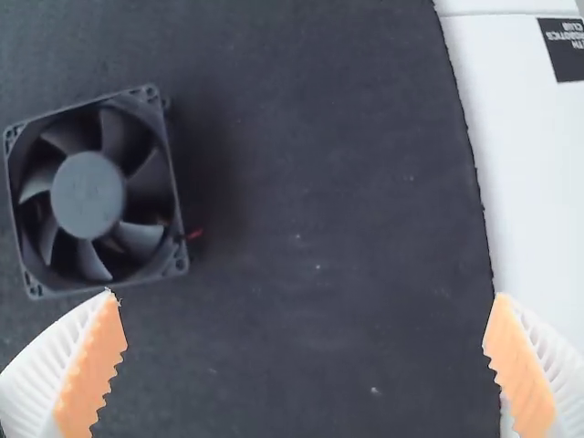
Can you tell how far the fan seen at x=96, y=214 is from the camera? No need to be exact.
Its depth is about 226 millimetres.
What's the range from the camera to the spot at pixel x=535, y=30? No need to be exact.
That's 282 millimetres.
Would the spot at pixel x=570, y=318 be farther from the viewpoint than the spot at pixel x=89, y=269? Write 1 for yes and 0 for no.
1
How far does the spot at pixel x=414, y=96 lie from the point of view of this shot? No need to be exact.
265 millimetres from the camera.
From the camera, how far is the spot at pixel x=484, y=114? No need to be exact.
It's roughly 278 millimetres from the lens.
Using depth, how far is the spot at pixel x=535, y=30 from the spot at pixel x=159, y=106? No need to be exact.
Somewhere around 248 millimetres.
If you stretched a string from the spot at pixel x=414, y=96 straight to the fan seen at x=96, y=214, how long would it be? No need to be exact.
Estimated: 180 millimetres.
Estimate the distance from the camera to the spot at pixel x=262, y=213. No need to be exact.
Roughly 263 millimetres from the viewpoint.
